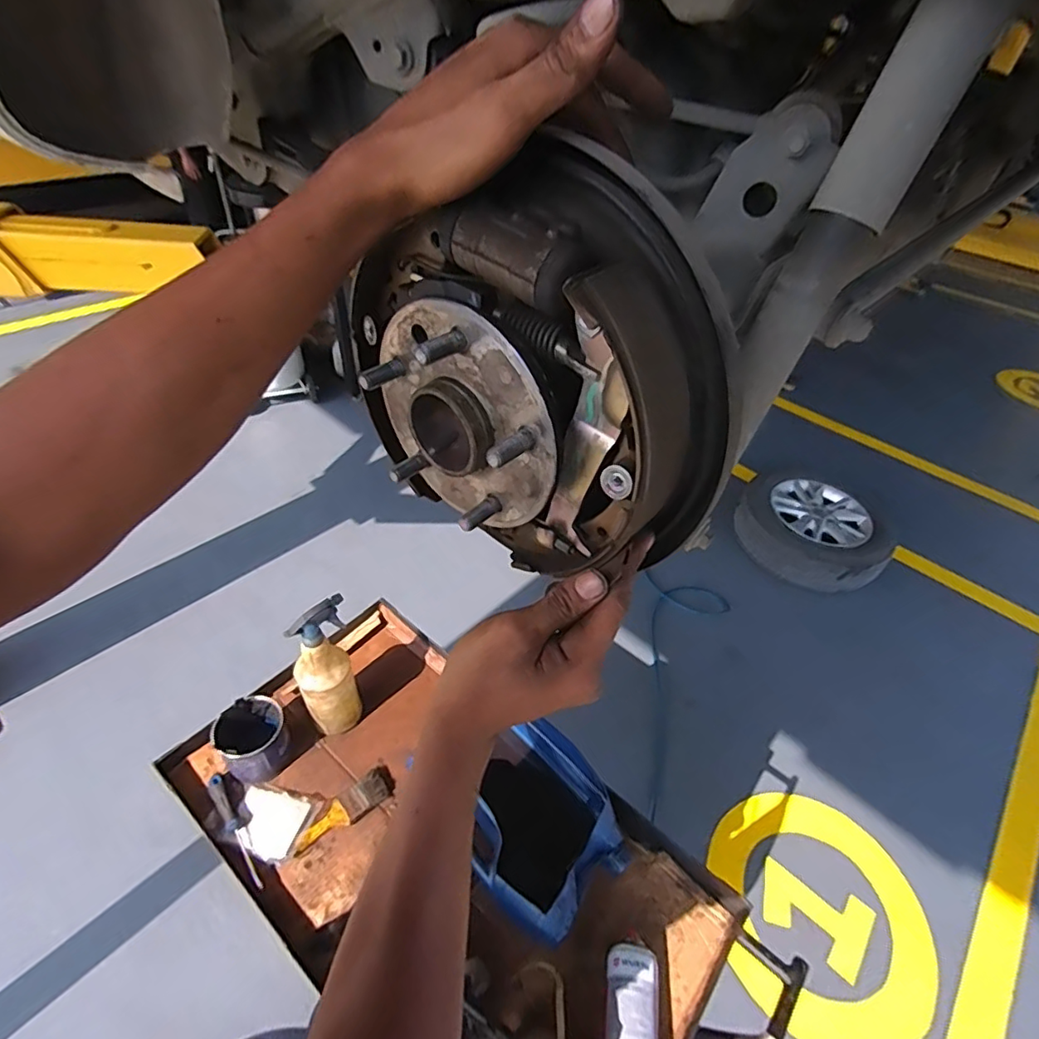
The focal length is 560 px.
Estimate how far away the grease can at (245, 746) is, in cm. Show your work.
Edge pixels: (249, 695), (249, 785)
Real size ≈ 14.5 cm
Size in pixels = 785 − 695 = 90 px
Distance = focal length × real size ÷ size in pixels = 560 × 14.5 ÷ 90 = 90.2 cm
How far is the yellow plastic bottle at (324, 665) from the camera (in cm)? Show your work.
Edge pixels: (314, 605), (337, 735)
Real size ≈ 20.9 cm
Size in pixels = √((337 − 314)² + (735 − 605)²) = 132 px
Distance = focal length × real size ÷ size in pixels = 560 × 20.9 ÷ 132 = 88.7 cm
